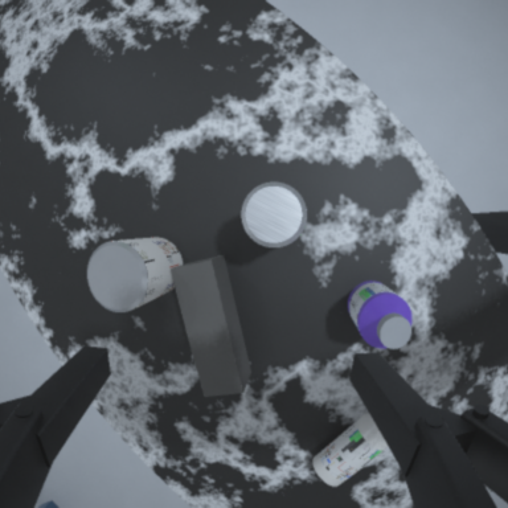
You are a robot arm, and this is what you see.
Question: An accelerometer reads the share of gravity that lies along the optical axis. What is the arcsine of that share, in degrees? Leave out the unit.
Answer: 81

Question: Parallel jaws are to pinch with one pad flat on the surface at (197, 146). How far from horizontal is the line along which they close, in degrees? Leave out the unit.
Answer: 90

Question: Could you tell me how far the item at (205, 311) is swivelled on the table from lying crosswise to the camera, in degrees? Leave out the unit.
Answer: 77

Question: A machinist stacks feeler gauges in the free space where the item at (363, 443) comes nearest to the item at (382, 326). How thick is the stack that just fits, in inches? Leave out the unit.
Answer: 3.9

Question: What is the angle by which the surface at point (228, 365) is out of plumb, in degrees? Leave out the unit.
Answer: 89

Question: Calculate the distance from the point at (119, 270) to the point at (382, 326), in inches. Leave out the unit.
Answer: 10.0

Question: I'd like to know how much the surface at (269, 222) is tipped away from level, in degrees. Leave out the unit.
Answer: 0

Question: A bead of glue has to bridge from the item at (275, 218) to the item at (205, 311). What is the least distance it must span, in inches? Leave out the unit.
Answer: 2.2

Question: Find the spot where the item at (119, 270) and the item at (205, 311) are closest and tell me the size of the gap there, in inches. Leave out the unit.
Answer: 0.2

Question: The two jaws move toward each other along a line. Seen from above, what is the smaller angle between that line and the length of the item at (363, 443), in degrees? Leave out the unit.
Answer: 53

